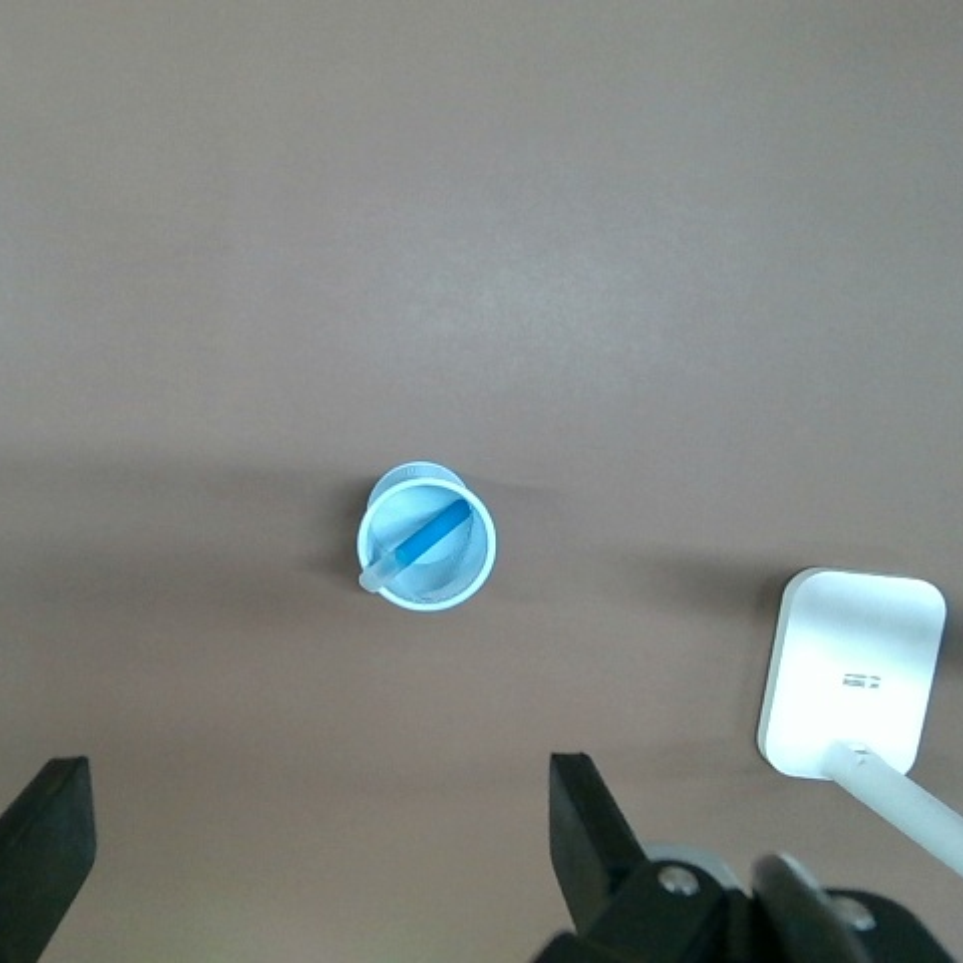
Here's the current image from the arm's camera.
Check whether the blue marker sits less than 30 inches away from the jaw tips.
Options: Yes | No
Yes

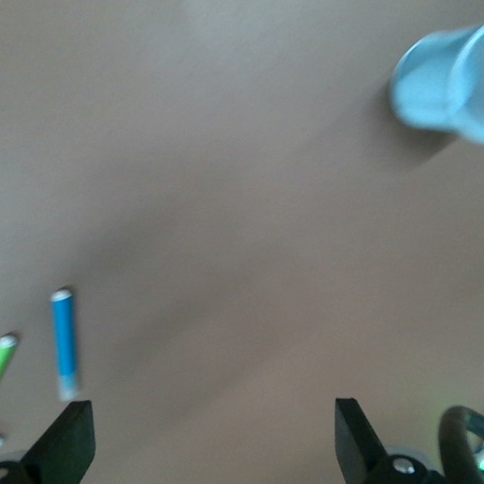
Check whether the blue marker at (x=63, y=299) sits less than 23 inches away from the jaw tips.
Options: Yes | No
Yes

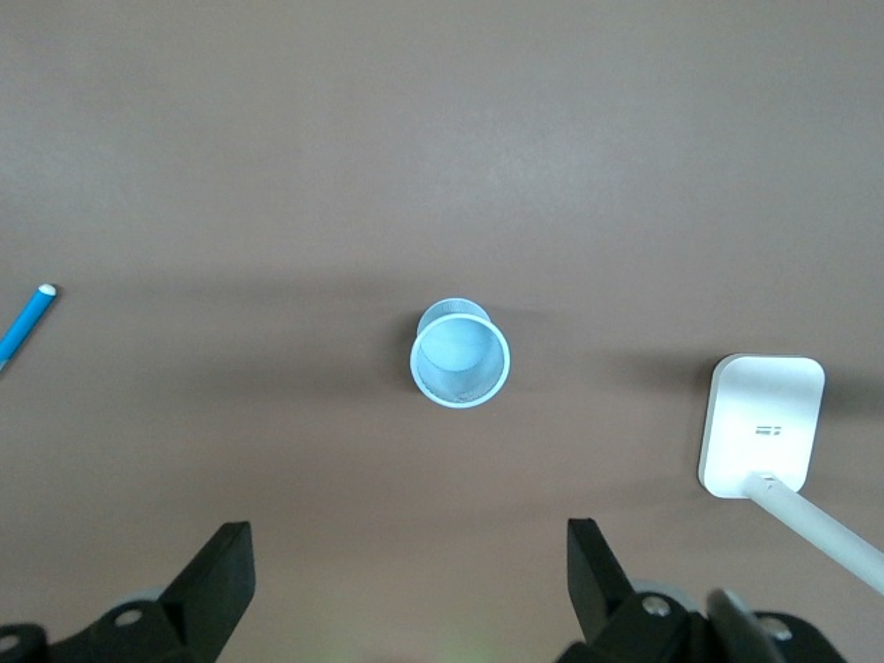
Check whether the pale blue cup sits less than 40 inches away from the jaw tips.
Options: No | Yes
Yes

